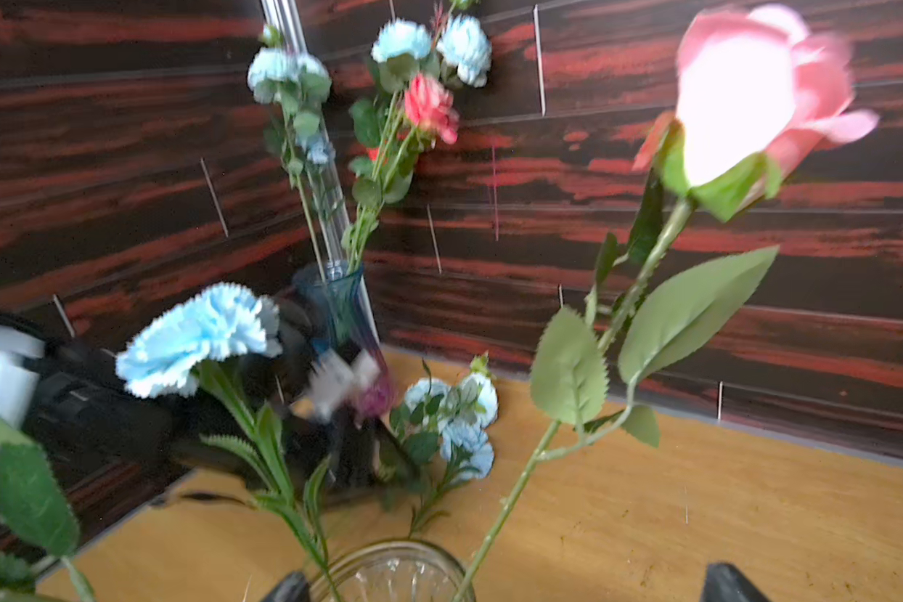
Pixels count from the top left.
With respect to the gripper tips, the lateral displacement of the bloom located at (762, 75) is 3.2 inches to the right.
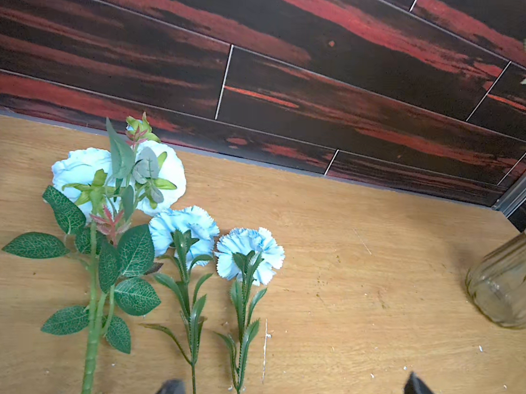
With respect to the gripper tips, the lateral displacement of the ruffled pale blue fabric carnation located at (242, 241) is 1.8 inches to the left.
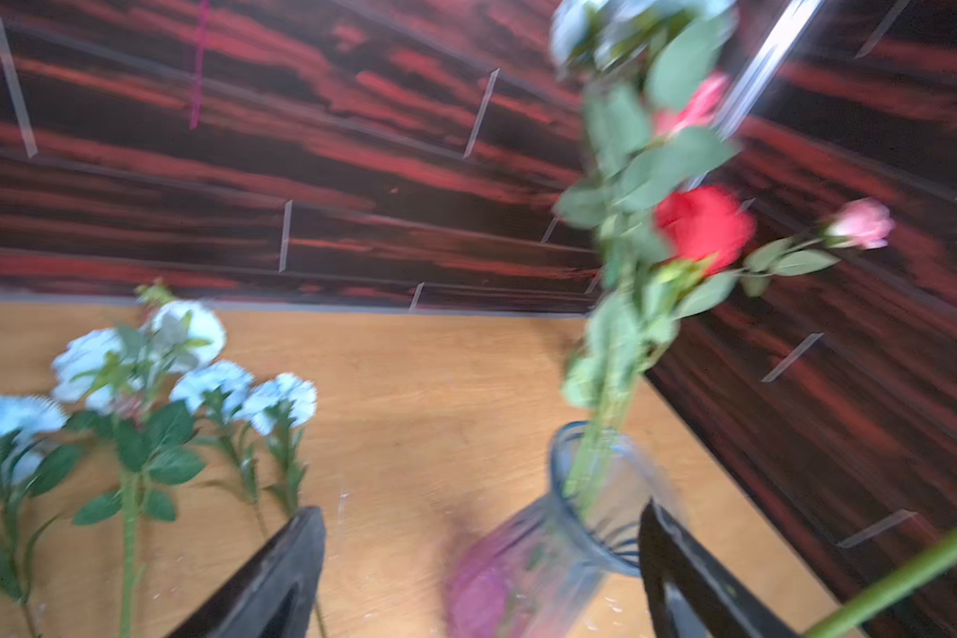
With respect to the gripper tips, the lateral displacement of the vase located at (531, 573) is 1.6 inches to the right.
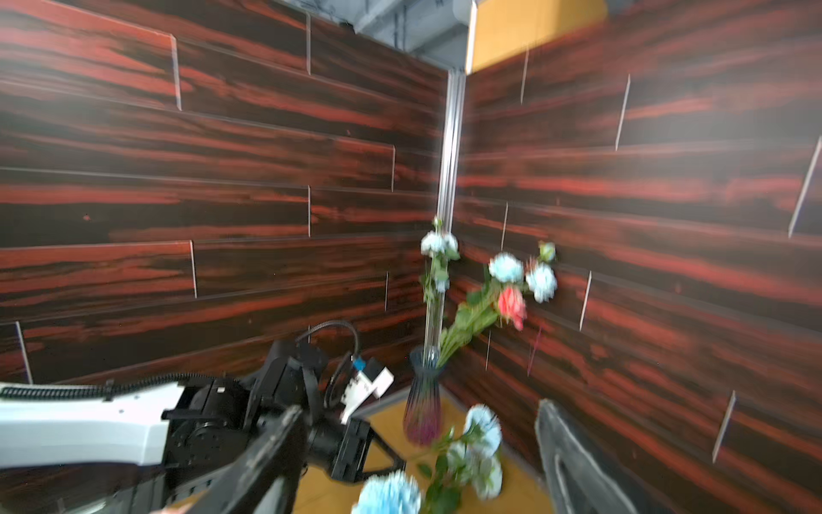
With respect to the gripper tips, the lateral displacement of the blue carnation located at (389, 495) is 1.1 inches to the left.
